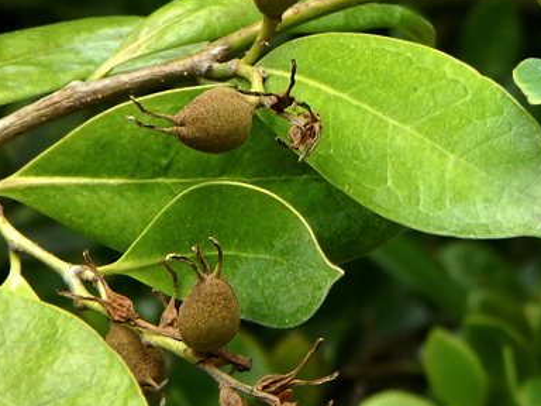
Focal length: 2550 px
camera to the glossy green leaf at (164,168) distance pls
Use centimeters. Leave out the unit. 38.4
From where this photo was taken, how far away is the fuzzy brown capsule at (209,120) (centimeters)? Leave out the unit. 35.7
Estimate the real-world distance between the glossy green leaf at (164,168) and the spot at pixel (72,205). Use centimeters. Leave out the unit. 1.5
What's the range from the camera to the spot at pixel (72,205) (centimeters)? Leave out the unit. 38.7
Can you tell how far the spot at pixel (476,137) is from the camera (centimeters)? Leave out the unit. 36.2
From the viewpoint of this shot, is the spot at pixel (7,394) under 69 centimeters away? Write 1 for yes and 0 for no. 1
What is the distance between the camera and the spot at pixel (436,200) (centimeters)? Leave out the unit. 35.9
